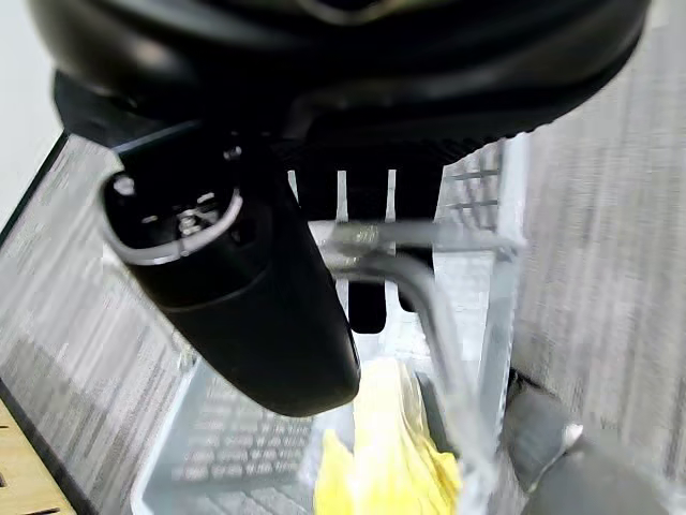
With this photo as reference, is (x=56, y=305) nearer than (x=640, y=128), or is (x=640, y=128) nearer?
(x=640, y=128)

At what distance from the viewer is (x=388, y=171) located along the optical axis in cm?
8.9

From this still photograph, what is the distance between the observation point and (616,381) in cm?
48.7

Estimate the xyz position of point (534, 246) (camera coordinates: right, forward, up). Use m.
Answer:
(0.366, 0.618, 0.042)

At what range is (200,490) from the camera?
11.79 inches

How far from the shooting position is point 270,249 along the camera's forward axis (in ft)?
0.196

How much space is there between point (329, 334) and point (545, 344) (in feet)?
1.954

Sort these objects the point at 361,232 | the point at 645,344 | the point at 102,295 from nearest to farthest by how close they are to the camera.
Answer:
the point at 361,232 → the point at 645,344 → the point at 102,295

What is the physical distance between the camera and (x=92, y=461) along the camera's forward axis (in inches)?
36.14

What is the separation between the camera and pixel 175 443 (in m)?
0.279

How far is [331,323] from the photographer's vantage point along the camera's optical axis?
7.6 centimetres

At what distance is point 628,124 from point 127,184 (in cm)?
86.6

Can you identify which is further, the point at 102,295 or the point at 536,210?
the point at 102,295

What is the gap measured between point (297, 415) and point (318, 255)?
45 mm

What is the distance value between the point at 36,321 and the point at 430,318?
1.975 meters

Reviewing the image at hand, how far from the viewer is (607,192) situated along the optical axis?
1.962 feet

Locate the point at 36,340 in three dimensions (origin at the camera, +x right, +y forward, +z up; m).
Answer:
(-1.328, 1.390, -0.315)

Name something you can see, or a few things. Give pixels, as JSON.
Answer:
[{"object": "yellow vegetable", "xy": [386, 460]}, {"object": "handle", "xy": [428, 312]}]
